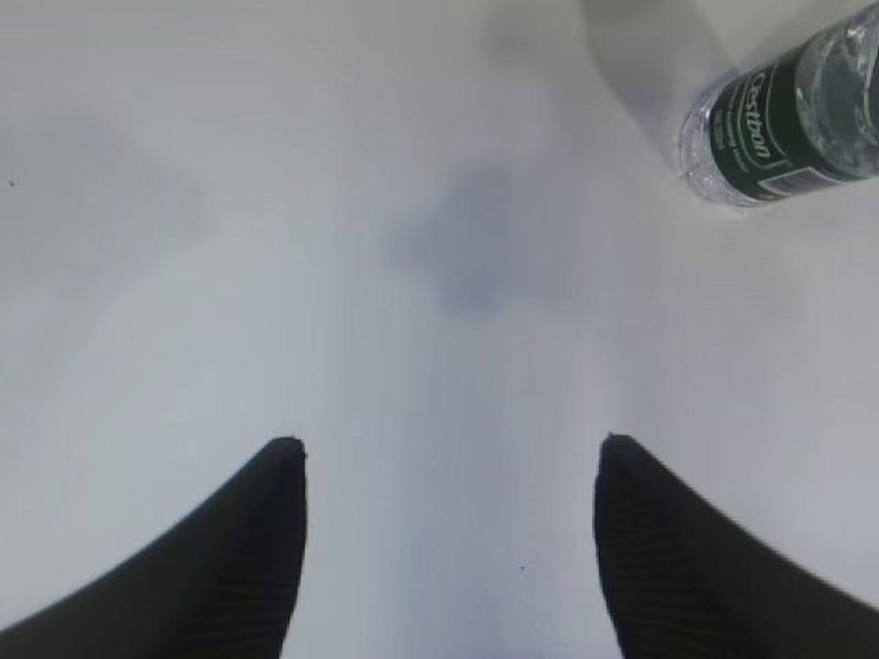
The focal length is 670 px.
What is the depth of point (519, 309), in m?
0.296
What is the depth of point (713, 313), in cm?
31.7
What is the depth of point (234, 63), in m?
0.274
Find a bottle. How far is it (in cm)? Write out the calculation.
Pixel: (776, 133)
Endpoints: (773, 61), (806, 190)
Apparent size = √((806 - 773)² + (190 - 61)²) = 133 px
Actual size ≈ 5.1 cm
Depth = focal length × actual size / apparent size = 670 × 5.1 / 133 = 25.7 cm
